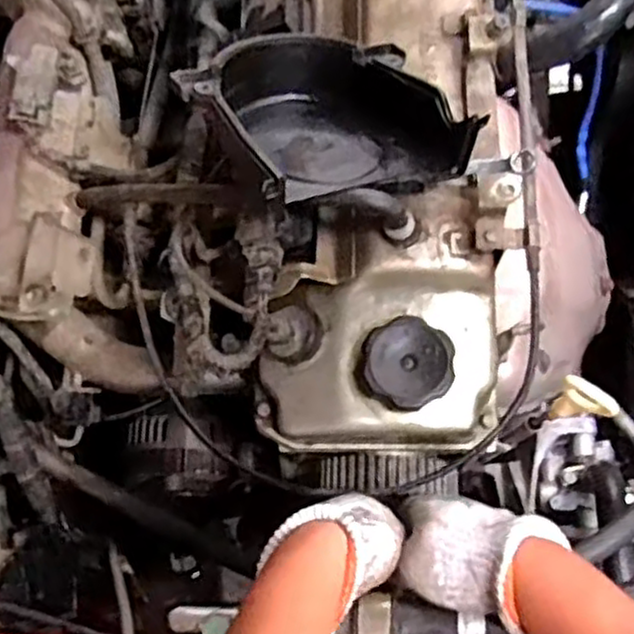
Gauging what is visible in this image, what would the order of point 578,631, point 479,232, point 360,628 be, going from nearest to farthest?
point 578,631 → point 360,628 → point 479,232

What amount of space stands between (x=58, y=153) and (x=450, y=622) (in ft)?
1.421

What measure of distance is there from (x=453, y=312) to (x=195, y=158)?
238 millimetres

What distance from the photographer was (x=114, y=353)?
0.678 metres

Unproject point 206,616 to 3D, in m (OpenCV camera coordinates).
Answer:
(-0.068, 0.187, 0.457)

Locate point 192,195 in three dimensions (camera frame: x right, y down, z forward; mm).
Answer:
(-89, -86, 554)

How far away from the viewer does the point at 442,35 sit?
0.606m

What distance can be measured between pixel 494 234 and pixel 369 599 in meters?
0.264

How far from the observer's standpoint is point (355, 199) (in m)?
0.514

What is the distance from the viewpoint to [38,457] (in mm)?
613

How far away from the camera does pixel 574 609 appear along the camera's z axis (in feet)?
1.243

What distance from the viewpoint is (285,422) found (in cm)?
56.2

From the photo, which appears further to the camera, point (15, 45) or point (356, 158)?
point (15, 45)

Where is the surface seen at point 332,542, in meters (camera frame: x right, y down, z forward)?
(0.009, 0.130, 0.424)

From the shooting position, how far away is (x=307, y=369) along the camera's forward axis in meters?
0.560

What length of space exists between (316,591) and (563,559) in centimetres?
14.3

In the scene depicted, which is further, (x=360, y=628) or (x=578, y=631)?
(x=360, y=628)

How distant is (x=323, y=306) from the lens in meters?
0.567

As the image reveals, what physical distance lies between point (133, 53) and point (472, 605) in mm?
579

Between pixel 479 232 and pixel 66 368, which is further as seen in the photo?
pixel 66 368

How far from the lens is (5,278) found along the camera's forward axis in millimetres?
556

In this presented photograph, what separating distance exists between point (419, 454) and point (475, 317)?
0.360ft

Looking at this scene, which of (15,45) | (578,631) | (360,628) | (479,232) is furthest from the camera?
(15,45)
